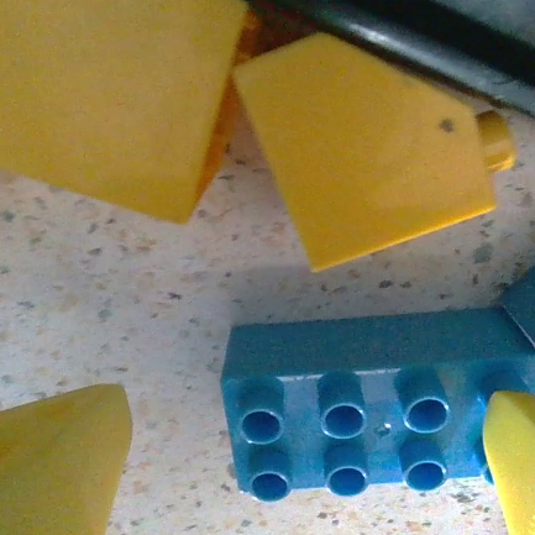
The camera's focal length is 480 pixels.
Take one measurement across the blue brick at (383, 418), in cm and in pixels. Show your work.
Physical size: about 3.6 cm
Opposite edges: (377, 317), (388, 483)
Size in the image = sqrt((388 - 377)^2 + (483 - 317)^2) = 166 px
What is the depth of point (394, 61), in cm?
6.1
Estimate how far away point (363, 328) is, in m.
0.107
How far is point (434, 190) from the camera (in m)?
0.068
